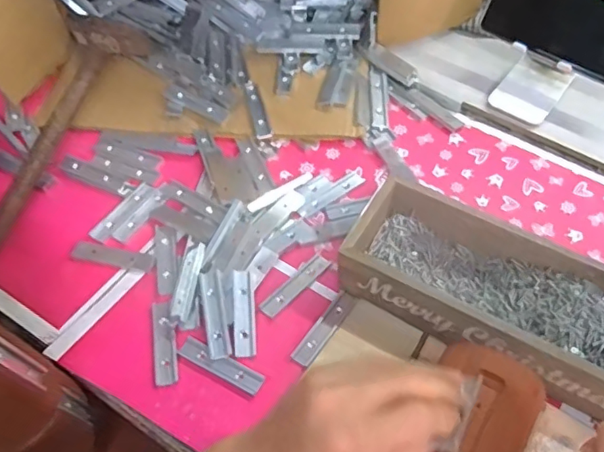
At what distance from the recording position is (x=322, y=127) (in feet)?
2.004

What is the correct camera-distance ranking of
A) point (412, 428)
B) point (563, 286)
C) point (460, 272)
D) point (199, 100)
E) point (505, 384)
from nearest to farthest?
point (412, 428)
point (505, 384)
point (563, 286)
point (460, 272)
point (199, 100)

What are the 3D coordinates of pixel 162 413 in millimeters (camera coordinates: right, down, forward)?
(-113, 155, 437)

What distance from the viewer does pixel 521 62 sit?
642 mm

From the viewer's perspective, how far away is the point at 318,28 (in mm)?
661

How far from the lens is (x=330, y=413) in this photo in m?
0.258

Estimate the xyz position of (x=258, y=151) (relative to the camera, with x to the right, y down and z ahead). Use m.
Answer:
(-0.046, -0.079, 0.600)

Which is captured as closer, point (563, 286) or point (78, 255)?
point (563, 286)

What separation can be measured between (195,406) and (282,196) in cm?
21.9

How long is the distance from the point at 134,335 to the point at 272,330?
123mm

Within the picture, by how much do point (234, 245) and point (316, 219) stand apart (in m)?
0.088

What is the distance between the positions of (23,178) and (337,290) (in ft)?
1.093

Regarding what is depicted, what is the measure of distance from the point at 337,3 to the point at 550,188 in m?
0.332

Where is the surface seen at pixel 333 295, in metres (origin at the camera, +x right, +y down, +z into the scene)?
(0.030, 0.065, 0.488)

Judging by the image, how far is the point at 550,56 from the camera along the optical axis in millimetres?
576

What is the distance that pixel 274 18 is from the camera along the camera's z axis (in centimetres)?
71.2

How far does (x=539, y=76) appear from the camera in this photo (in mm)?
628

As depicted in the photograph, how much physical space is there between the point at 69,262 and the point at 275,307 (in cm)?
20.5

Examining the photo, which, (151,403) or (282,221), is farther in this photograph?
(282,221)

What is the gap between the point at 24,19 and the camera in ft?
2.073

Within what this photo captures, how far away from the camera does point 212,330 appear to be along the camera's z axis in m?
0.465

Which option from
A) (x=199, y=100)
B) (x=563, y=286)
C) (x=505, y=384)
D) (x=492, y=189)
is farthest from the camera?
(x=199, y=100)
